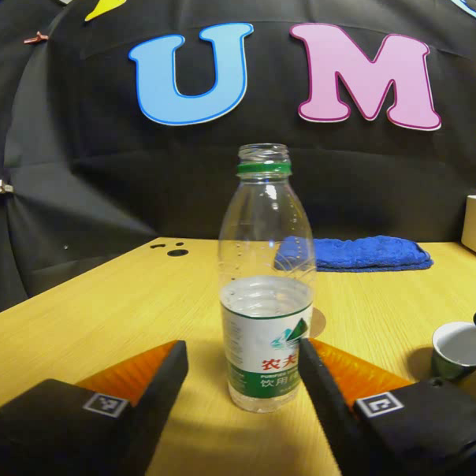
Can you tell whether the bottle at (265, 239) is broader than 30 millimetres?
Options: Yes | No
Yes
